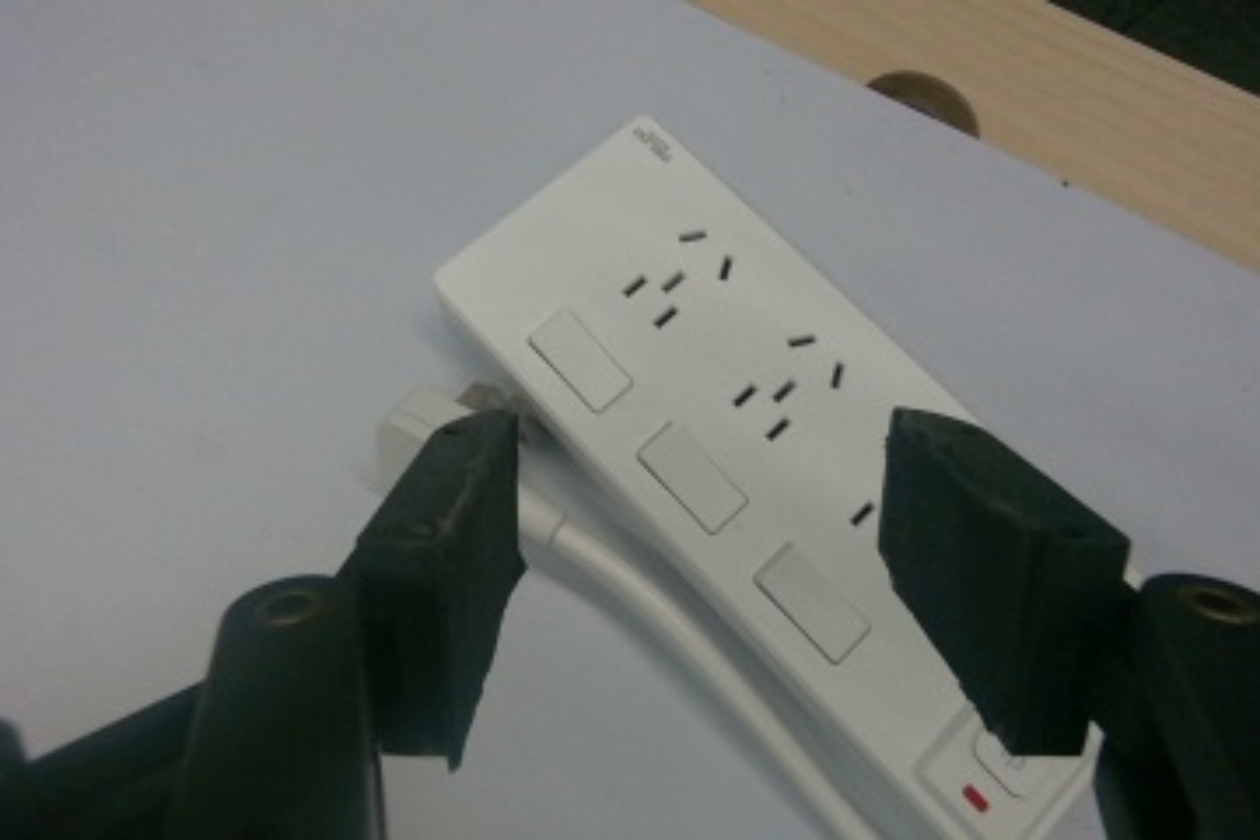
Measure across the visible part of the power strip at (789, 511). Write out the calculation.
Actual size ≈ 8.7 cm
Endpoints: (696, 589), (939, 388)
Apparent size = √((939 − 696)² + (589 − 388)²) = 315 px
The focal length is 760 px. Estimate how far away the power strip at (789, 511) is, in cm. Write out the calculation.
Depth = focal length × actual size ÷ apparent size = 760 × 8.7 ÷ 315 = 21.0 cm
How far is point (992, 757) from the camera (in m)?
0.18
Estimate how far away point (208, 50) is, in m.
0.26
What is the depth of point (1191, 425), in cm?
23.6
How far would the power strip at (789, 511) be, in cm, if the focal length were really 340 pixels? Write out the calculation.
Depth = focal length × actual size ÷ apparent size = 340 × 8.7 ÷ 315 = 9.4 cm
